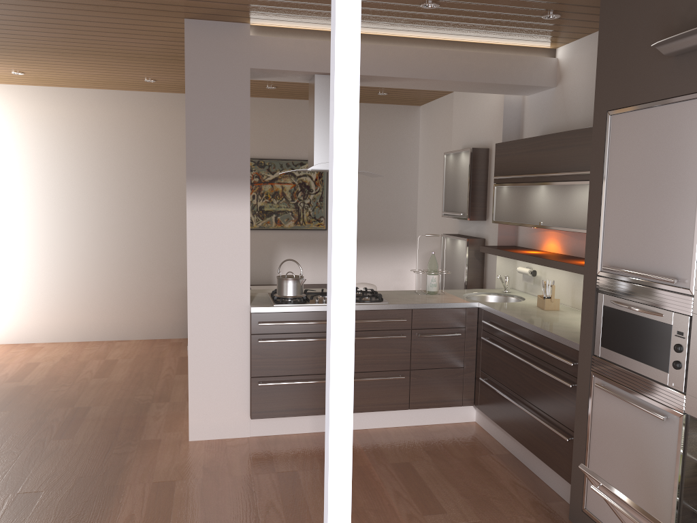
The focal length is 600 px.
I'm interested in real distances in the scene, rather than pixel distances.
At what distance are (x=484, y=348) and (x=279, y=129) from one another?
3.77 meters

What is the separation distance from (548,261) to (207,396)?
2390 mm

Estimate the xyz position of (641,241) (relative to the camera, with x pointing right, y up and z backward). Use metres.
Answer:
(1.25, 0.09, -2.58)

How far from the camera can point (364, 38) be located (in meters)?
3.99

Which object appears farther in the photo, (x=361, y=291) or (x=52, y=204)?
(x=52, y=204)

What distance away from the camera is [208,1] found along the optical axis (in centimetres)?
336

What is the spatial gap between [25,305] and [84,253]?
2.67 ft

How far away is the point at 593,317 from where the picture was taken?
2.90 meters

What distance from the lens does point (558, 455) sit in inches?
129

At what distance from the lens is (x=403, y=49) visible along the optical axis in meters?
4.02

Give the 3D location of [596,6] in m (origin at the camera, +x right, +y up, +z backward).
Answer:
(1.37, 1.41, -3.33)

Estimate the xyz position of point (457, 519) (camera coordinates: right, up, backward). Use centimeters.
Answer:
(56, -132, -309)

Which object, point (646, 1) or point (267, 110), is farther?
point (267, 110)

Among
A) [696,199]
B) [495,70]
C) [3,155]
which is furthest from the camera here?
[3,155]

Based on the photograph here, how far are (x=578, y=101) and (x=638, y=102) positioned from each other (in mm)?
1522

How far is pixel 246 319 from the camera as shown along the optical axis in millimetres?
3995

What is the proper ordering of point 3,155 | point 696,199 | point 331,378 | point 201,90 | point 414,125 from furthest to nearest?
point 414,125, point 3,155, point 201,90, point 696,199, point 331,378

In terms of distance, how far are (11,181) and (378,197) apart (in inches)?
155

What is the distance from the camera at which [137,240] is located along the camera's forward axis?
6594 millimetres

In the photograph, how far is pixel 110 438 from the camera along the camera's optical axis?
4.03 metres

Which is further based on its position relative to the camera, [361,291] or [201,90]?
[361,291]

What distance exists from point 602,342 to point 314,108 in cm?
232

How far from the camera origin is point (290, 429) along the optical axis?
4.14 m
